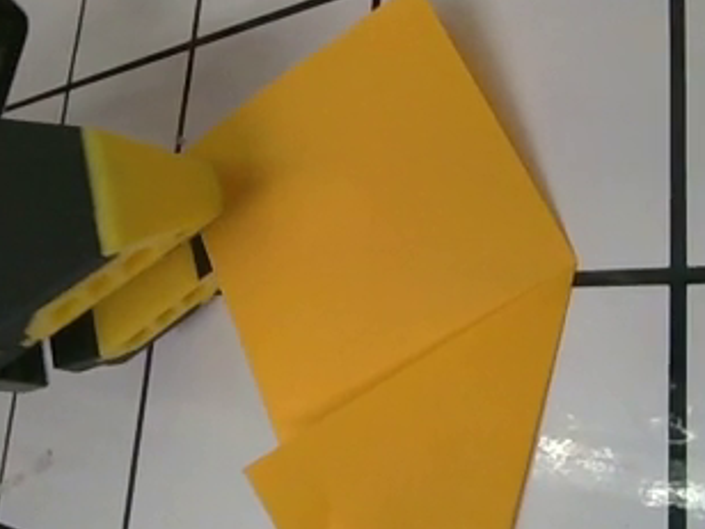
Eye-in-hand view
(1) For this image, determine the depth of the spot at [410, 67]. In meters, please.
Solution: It's roughly 0.256 m from the lens.
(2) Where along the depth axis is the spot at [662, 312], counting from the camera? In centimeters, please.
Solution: About 20.6 cm.
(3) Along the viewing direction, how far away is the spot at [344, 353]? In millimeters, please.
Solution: Looks like 255 mm.
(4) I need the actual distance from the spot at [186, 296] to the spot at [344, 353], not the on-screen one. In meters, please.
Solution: Roughly 0.064 m in a straight line.
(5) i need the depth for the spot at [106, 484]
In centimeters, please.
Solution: Around 34.1 cm.
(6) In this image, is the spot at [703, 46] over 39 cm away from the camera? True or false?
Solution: False
